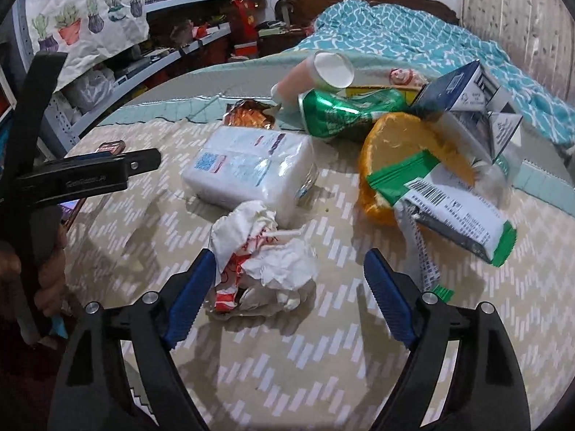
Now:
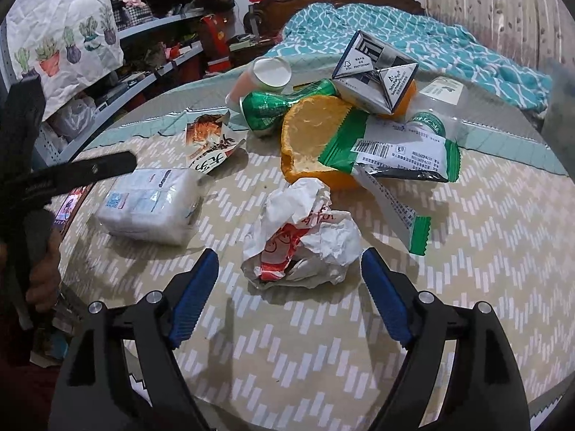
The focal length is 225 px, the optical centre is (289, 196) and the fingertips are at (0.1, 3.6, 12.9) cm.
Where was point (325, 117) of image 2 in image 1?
[403, 139]
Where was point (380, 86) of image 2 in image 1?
[487, 131]
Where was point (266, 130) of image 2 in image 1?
[328, 138]
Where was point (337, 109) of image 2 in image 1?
[417, 132]
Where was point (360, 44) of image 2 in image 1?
[478, 78]
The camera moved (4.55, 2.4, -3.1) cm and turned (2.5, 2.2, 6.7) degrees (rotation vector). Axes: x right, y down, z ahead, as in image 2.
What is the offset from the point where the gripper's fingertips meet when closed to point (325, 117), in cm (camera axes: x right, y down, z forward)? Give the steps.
In image 1: (403, 139)
Lens distortion: too large to triangulate
Depth by eye ≈ 17.3 cm
Right of the camera ≈ 2.9 cm
Down from the camera ≈ -6.4 cm
Offset = (right, down, depth) − fingertips = (2.9, -6.4, 17.3) − (0.1, 3.6, 12.9) = (2.8, -10.0, 4.4) cm
Between the fingers? no
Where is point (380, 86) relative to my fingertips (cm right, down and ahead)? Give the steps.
In image 1: (487, 131)
Lens distortion: too large to triangulate
Depth by eye ≈ 12.4 cm
Right of the camera ≈ 5.9 cm
Down from the camera ≈ -7.1 cm
Offset = (right, down, depth) − fingertips = (5.9, -7.1, 12.4) − (0.1, 3.6, 12.9) = (5.8, -10.7, -0.5) cm
Between the fingers? no
